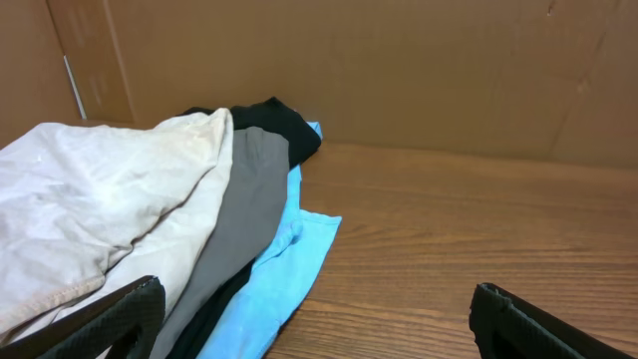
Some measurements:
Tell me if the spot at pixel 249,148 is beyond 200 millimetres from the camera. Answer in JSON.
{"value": true}

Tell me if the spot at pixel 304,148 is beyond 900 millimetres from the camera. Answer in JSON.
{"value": false}

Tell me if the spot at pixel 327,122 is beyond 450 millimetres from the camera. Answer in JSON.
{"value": true}

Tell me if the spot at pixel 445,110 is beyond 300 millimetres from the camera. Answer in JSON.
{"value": true}

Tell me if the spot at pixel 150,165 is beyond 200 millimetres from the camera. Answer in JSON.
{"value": true}

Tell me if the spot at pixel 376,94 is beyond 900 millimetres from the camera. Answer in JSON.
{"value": false}

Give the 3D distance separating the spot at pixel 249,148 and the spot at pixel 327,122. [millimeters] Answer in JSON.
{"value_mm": 204}

